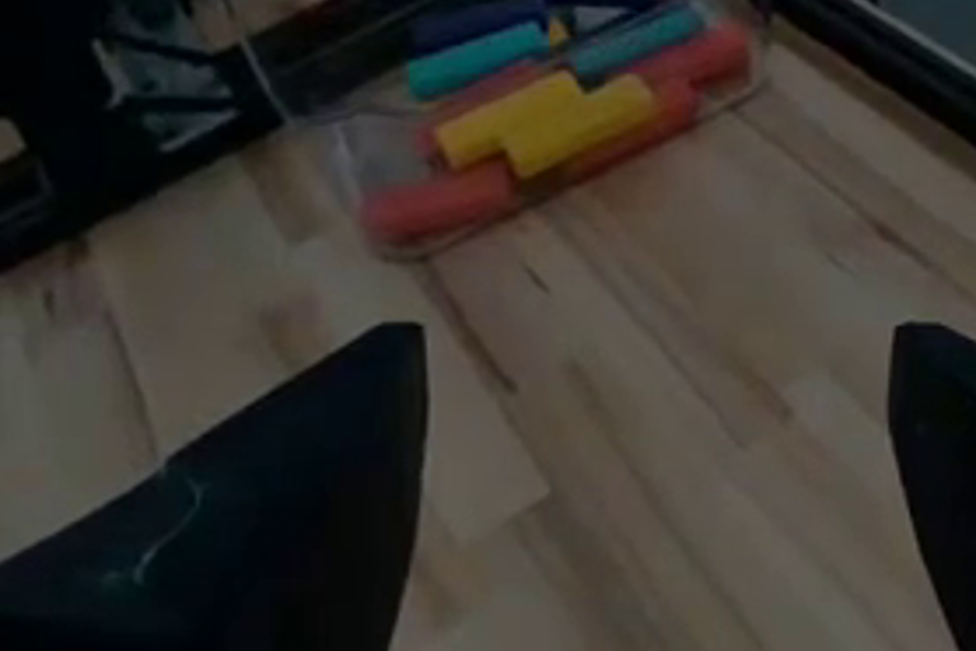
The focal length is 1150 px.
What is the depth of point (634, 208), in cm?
55.4
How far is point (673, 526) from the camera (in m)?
0.43
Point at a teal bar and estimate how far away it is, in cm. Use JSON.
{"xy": [484, 54], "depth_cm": 61.6}
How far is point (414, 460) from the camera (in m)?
0.10
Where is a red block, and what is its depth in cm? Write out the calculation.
Position in the image: (460, 201)
Edges: (366, 224), (514, 183)
Apparent size = sqrt((514 - 366)^2 + (224 - 183)^2) = 154 px
Real size: about 7.6 cm
Distance from the camera = focal length * real size / apparent size = 1150 * 7.6 / 154 = 56.8 cm
